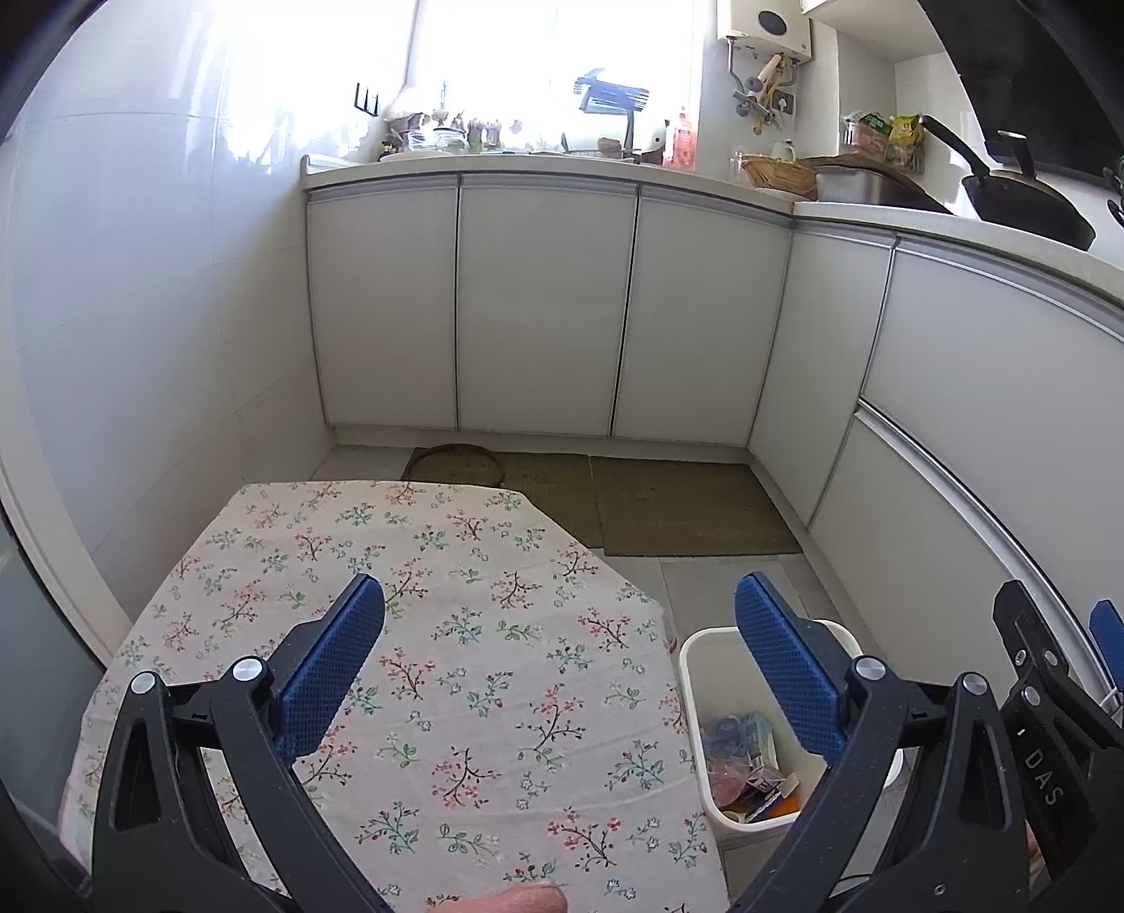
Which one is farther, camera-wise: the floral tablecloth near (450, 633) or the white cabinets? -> the white cabinets
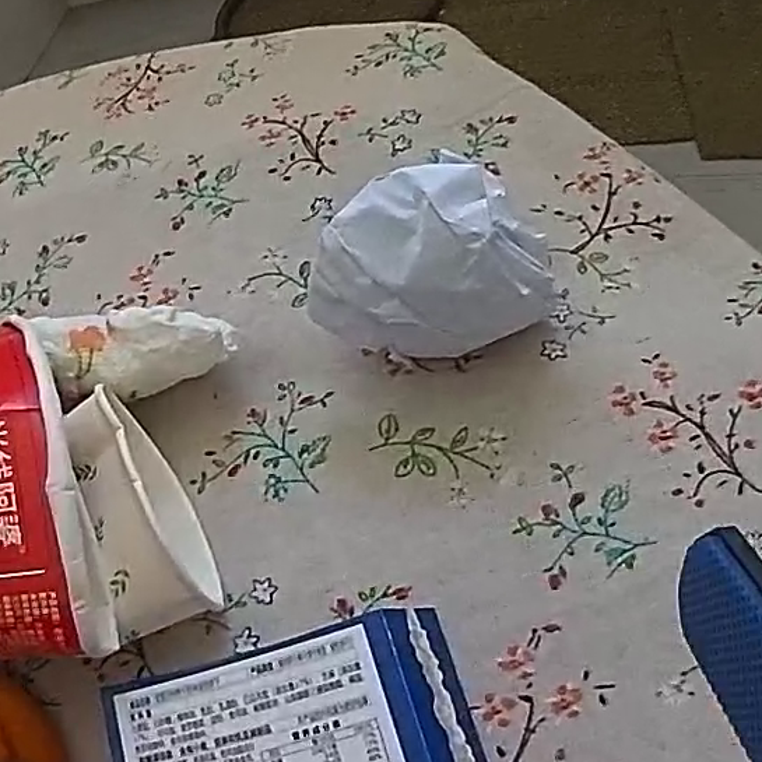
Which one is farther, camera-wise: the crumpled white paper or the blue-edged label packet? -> the crumpled white paper
